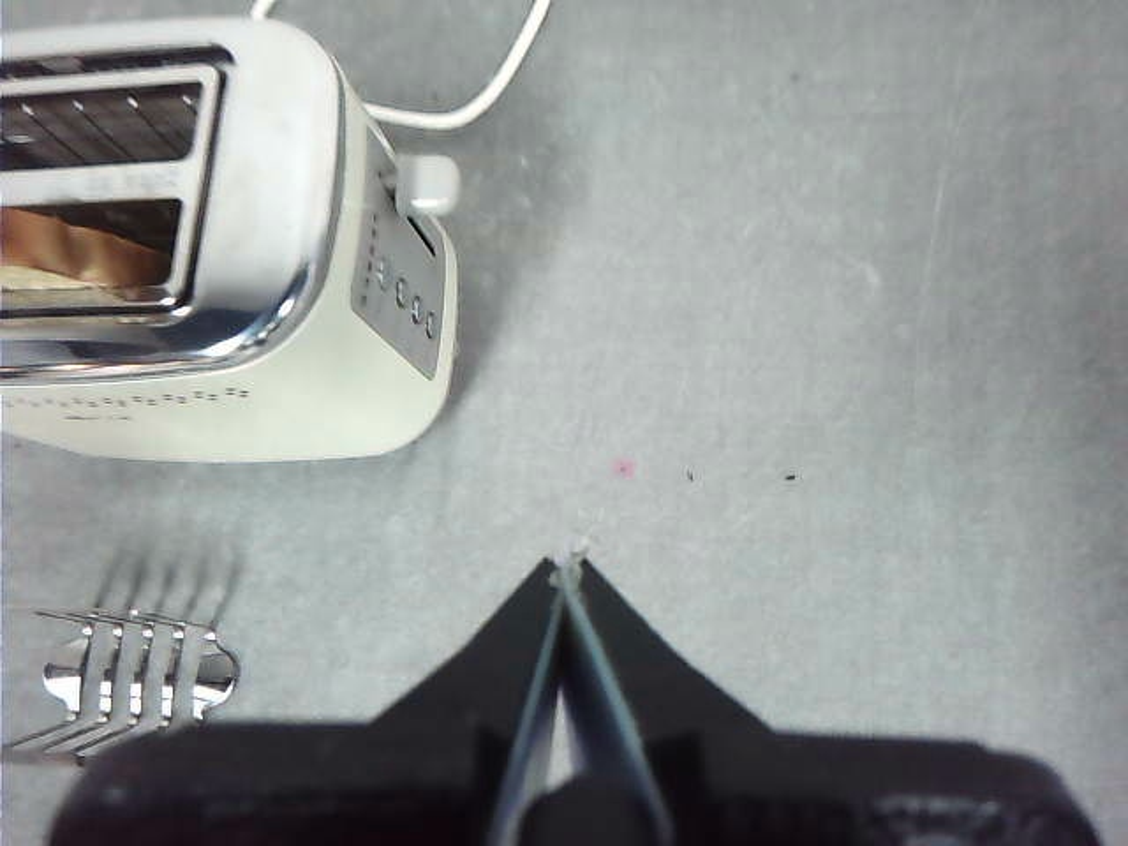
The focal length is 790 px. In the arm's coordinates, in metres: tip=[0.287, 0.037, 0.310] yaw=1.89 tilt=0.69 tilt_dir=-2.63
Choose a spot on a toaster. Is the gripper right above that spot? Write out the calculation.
Toaster: at (230, 272)
Where the gripper would land: (660, 641)
Gap right in the image ≈ -0.145 m
Gap up in the image ≈ 0.124 m
Image right, in the arm's axes = (cos(yaw), sin(yaw)) = (cos(1.89), sin(1.89)) = (-0.314, 0.949)
Image up, in the arm's axes = (-sin(yaw), cos(yaw)) = (-0.949, -0.314)
Move = gap right × image right + gap up × image up = -0.145 × (-0.314, 0.949) + 0.124 × (-0.949, -0.314) = (-0.072, -0.177) m
Goal = tip + move = (0.287, 0.037) + (-0.072, -0.177) = (0.215, -0.140) m
Distance to move = √((-0.072)² + (-0.177)²) = 0.191 m
Lined up (within 0.02 m)? 0.191 ≥ 0.02, so no
